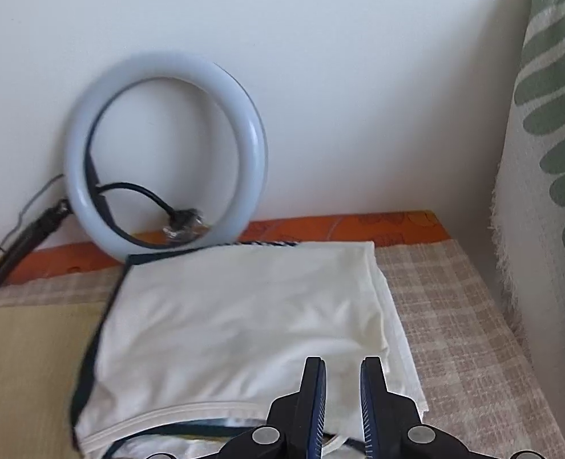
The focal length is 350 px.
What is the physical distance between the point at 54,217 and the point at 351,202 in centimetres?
39.4

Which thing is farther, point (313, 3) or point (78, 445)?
point (313, 3)

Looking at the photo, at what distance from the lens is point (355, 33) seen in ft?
1.088

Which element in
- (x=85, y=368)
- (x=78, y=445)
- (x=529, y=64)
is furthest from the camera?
(x=529, y=64)

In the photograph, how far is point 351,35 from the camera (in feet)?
1.092

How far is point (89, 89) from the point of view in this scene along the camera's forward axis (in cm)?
33.7

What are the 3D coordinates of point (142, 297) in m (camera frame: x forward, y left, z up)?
(0.278, 0.120, -0.053)

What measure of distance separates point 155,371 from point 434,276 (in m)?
0.303

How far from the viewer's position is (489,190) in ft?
1.532

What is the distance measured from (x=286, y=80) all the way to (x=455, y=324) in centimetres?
31.2

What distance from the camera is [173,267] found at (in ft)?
0.984

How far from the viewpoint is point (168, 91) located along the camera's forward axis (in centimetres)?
35.1

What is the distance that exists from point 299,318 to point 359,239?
208 millimetres

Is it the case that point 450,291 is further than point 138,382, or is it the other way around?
point 450,291

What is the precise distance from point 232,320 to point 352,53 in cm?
29.6

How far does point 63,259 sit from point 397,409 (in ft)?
1.631

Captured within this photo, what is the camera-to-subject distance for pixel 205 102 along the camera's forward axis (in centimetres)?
36.3

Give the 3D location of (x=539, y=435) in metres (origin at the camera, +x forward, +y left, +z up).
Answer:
(0.200, -0.214, -0.172)

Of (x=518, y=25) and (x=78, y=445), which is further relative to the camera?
(x=518, y=25)

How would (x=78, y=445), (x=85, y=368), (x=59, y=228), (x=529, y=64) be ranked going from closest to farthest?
(x=78, y=445), (x=85, y=368), (x=529, y=64), (x=59, y=228)

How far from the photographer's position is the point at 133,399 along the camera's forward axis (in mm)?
206

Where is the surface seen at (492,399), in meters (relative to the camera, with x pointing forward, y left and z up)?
(0.239, -0.180, -0.146)

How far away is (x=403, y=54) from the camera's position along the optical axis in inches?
13.61
